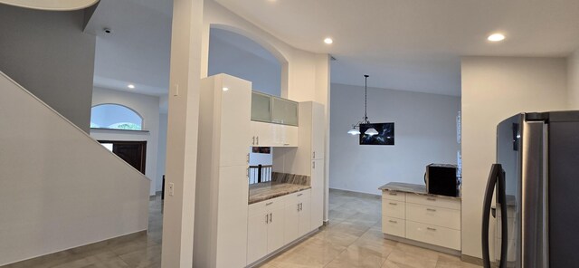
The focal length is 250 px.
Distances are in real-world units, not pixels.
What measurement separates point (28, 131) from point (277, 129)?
3.13 meters

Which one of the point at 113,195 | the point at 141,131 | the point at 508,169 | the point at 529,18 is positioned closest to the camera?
the point at 508,169

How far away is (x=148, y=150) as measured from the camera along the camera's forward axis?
24.1ft

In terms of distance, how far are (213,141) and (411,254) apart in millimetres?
3123

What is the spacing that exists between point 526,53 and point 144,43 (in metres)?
5.99

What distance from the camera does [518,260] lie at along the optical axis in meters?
1.03

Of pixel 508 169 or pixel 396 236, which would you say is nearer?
pixel 508 169

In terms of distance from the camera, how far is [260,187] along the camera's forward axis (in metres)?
3.70

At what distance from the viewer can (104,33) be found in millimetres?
4625

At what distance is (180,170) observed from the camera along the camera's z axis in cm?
232

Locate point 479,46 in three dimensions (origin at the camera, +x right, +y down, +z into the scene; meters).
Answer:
(2.34, -1.08, 3.12)

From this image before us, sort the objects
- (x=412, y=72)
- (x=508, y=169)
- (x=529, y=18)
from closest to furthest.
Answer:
(x=508, y=169)
(x=529, y=18)
(x=412, y=72)

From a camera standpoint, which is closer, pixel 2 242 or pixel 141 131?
pixel 2 242

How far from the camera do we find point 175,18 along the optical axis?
248 centimetres

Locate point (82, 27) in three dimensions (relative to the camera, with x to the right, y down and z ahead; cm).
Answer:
(-382, -197, 469)

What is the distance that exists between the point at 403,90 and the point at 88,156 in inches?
281

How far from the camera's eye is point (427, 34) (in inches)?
117

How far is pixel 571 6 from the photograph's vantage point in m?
2.05

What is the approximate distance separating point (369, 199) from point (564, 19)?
5.71 meters

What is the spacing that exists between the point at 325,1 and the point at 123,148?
6695 mm

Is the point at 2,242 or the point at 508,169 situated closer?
the point at 508,169

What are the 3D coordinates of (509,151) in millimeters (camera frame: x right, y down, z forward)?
(1013, 81, 1166)

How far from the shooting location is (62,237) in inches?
135
